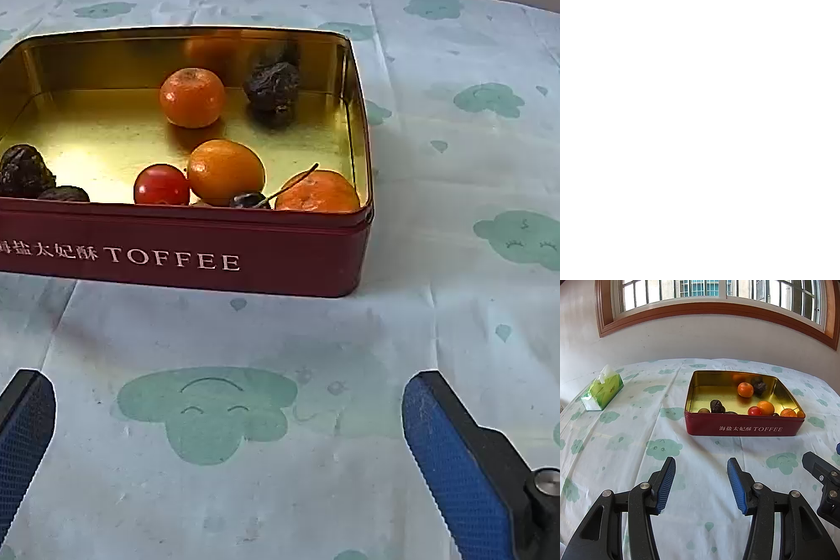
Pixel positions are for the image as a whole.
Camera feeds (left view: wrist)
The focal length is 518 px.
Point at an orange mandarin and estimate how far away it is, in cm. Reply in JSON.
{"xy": [192, 97], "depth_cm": 31.5}
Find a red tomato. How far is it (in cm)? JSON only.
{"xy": [162, 183], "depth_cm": 25.6}
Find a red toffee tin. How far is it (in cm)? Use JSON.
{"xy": [148, 261], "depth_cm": 23.1}
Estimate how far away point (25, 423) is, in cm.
9.4
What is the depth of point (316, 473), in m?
0.178
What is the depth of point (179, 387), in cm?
20.6
